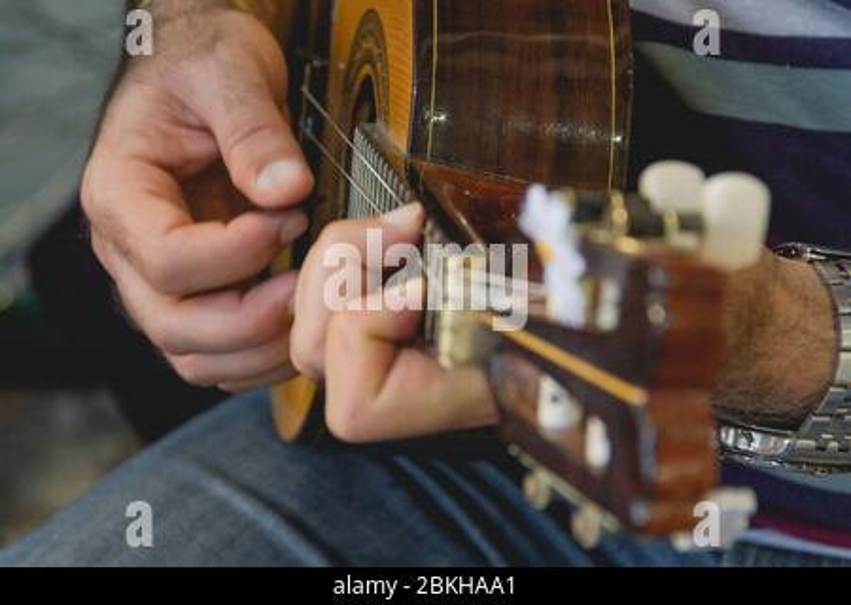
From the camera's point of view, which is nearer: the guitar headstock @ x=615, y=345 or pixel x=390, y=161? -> the guitar headstock @ x=615, y=345
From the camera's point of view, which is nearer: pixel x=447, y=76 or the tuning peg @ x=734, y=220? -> the tuning peg @ x=734, y=220
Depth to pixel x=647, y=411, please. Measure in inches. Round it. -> around 13 in
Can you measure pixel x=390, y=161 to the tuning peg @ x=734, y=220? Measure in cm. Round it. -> around 18 cm
